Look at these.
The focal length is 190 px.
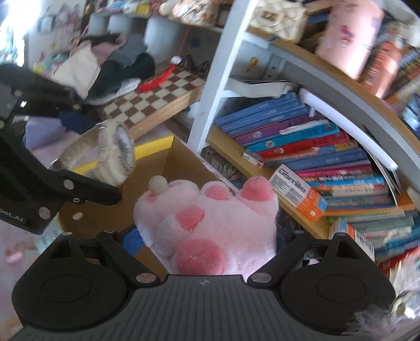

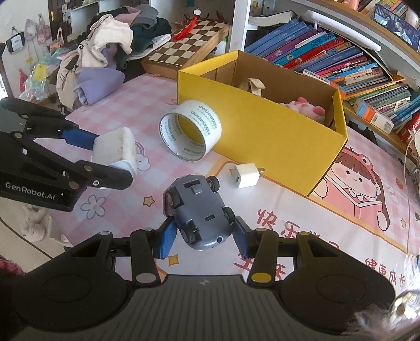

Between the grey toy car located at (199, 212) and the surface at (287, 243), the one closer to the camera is the surface at (287, 243).
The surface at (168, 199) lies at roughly 0.137 meters from the camera.
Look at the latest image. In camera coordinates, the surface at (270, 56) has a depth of 0.522 meters.
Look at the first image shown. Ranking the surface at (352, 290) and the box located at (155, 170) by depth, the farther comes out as the box located at (155, 170).
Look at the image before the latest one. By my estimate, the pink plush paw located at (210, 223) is 0.091 meters from the camera.
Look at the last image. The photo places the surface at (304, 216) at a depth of 0.245 meters.
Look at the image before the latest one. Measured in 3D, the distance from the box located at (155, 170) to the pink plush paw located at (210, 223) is 0.266 meters.
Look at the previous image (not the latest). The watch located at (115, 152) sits 0.129 meters from the camera.
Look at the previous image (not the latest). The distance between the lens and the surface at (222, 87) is 0.397 meters.
